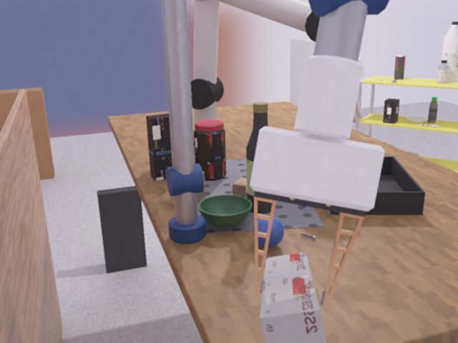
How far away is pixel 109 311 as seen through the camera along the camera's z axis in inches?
90.52

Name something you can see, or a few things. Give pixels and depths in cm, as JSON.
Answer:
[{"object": "box", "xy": [290, 301], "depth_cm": 41.0}, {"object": "bowl", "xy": [225, 209], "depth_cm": 103.7}]

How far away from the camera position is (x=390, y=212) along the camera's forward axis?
1027 mm

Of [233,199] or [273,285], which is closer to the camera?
[273,285]

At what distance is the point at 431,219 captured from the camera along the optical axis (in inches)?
39.48

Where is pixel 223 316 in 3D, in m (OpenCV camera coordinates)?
(-0.008, 0.209, 0.708)

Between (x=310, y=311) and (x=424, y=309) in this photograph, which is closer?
(x=310, y=311)

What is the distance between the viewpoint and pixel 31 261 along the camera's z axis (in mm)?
1370

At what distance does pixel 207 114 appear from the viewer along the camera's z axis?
1483 millimetres

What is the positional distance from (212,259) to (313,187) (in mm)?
449

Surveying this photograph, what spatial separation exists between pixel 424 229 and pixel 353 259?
0.661 ft

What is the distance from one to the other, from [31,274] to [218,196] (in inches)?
24.84

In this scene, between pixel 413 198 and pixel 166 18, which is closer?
pixel 166 18

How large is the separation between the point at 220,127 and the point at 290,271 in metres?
0.75

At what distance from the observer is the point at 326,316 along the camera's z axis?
0.70 metres

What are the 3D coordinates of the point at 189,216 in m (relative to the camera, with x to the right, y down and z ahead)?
(-0.072, 0.084, 0.918)

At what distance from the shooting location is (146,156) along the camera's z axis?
146.0cm

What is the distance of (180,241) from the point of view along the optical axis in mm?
918
